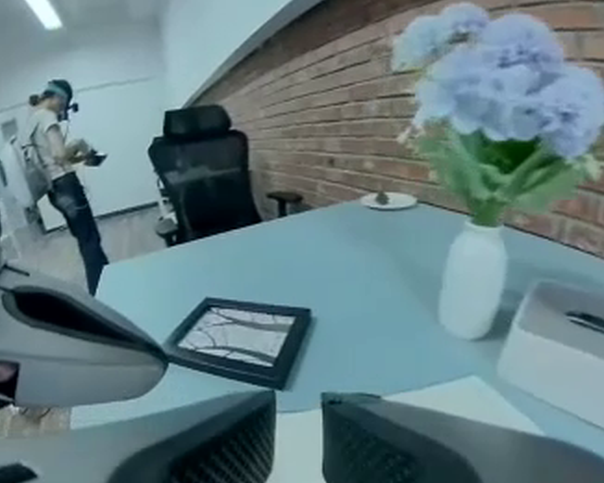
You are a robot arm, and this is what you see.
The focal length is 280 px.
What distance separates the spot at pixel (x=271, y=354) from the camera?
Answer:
26.6 cm
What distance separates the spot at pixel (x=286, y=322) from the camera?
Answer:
31.2 cm
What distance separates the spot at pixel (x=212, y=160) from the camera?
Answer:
136.3 cm
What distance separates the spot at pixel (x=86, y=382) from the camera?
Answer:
9.7 cm
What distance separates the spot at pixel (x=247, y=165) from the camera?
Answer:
144.9 cm
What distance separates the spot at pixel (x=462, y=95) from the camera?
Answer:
14.9 cm
